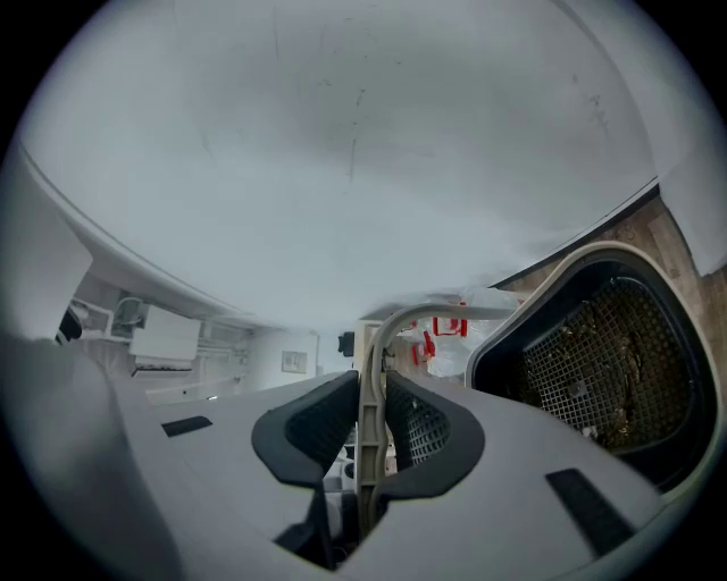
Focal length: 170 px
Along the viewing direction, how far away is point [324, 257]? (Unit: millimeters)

~632 mm.

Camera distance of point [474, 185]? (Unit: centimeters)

~31.3 cm.

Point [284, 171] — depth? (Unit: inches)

~12.0 in.

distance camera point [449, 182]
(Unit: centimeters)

~31.7 cm.

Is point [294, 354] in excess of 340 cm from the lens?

No.

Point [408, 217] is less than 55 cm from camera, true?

Yes.

